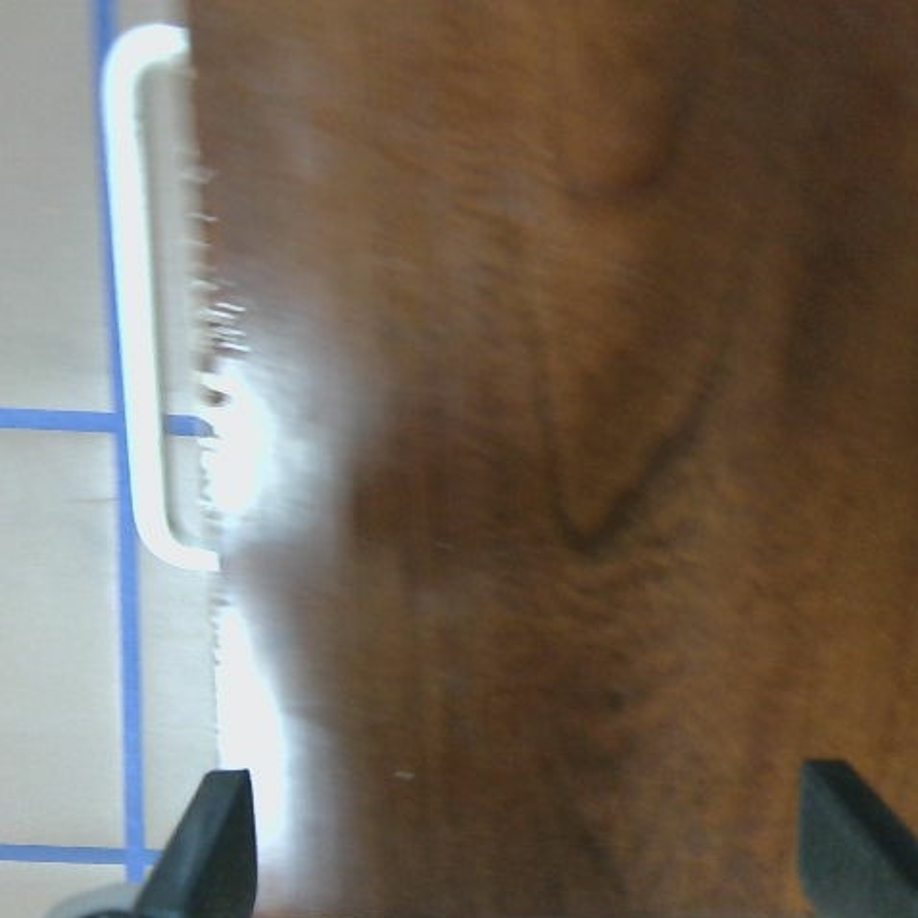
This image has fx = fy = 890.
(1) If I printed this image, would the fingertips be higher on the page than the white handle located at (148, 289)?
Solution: no
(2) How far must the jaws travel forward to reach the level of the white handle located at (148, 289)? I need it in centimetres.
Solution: around 28.7 cm
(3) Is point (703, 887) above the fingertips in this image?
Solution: no
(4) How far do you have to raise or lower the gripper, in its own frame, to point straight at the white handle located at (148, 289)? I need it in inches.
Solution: up: 4.4 in
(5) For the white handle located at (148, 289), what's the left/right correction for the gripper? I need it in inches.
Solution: left: 6.4 in
